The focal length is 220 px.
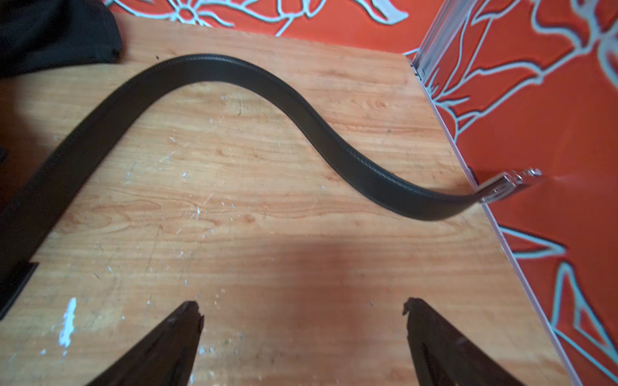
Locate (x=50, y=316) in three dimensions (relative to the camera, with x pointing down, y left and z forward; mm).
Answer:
(79, 170, 145)

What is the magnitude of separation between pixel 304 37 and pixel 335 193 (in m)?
0.34

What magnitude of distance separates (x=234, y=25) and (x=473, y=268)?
495mm

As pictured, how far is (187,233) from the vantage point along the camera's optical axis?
7.35 inches

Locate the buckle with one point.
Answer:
(508, 187)

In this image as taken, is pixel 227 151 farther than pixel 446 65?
No

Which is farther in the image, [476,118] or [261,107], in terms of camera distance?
[476,118]

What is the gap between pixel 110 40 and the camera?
0.29m

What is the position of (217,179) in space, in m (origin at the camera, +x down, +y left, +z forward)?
(-0.010, 0.087, 0.219)

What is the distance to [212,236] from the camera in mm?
188

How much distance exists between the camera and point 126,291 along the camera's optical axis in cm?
15.8

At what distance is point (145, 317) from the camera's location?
15.2 cm

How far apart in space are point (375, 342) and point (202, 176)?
0.671 ft

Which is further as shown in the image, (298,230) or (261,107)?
(261,107)

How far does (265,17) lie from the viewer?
39.6 centimetres

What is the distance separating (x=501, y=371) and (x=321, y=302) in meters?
0.13

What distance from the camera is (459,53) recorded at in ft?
1.23

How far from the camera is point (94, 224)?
7.06 inches

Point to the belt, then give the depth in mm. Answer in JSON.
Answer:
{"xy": [207, 68], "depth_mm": 282}
